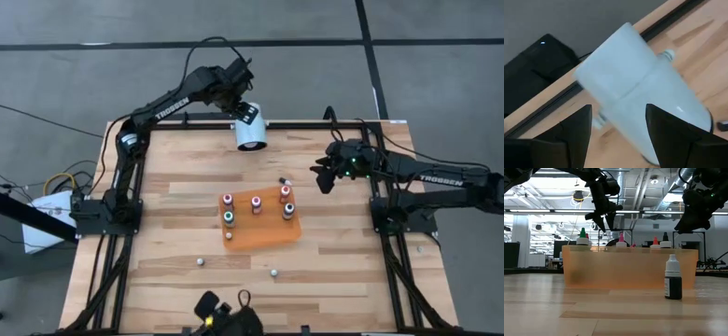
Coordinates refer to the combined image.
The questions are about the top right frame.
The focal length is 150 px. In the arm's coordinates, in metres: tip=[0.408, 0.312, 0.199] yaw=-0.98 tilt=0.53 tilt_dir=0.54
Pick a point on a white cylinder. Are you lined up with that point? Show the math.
White cylinder: at (642, 94)
Going straight down, the gripper lands at: (614, 112)
Offset right in the image ≈ 0.026 m
Offset up in the image ≈ 0.017 m
Image right, in the arm's axes = (cos(yaw), sin(yaw)) = (cos(-0.98), sin(-0.98)) = (0.557, -0.830)
Image up, in the arm's axes = (-sin(yaw), cos(yaw)) = (0.830, 0.557)
Move = offset right * image right + offset up * image up = 0.026 * (0.557, -0.830) + 0.017 * (0.830, 0.557) = (0.029, -0.012) m
Goal = tip + move = (0.408, 0.312) + (0.029, -0.012) = (0.437, 0.300) m
Distance to move = sqrt(0.029^2 + (-0.012)^2) = 0.031 m
Lined up (within 0.02 m)? 0.031 >= 0.02, so no
